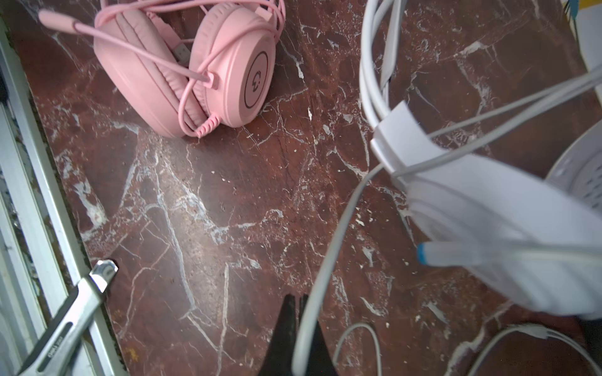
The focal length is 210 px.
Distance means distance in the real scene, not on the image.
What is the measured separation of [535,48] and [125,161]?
566 mm

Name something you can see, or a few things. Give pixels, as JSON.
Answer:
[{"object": "white headset", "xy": [488, 211]}, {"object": "white cable", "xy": [327, 260]}]

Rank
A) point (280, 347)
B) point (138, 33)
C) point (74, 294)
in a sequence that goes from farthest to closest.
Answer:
point (74, 294) → point (138, 33) → point (280, 347)

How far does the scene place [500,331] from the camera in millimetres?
276

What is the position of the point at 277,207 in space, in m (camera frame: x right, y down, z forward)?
(-0.022, 0.027, 0.261)

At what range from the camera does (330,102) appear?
0.273m

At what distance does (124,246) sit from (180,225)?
66 millimetres

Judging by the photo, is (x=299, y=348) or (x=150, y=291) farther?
(x=150, y=291)

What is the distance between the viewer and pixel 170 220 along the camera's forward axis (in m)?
0.250

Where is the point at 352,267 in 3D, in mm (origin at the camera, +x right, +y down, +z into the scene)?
(71, 98, 265)

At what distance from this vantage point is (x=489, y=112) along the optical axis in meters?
0.289

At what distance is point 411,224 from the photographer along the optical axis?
10.79 inches

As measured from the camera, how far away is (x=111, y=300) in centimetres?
24.1

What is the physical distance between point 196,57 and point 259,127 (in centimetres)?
10.6

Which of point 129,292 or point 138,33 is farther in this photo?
point 129,292

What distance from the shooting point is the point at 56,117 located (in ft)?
0.805

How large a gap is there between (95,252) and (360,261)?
0.312 metres

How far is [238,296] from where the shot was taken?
9.92 inches
